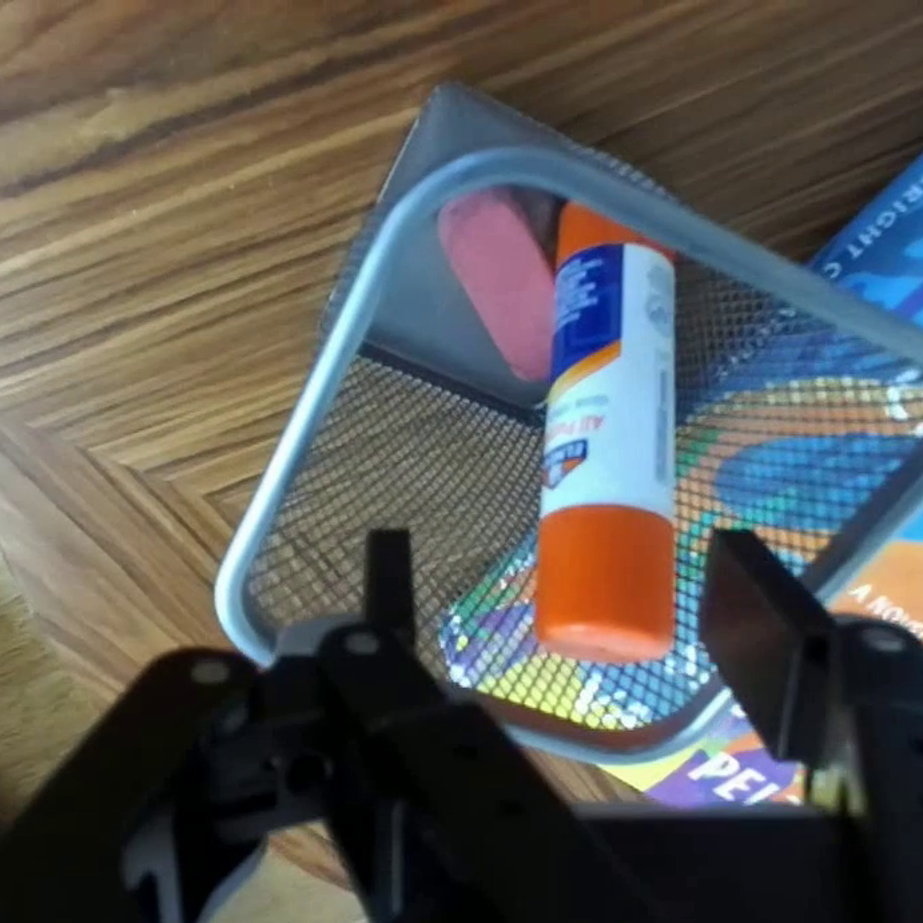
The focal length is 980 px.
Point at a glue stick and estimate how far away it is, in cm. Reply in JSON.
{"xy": [605, 529], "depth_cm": 19.0}
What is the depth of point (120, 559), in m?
0.293
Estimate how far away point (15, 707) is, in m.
1.589
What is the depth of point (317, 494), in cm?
28.2
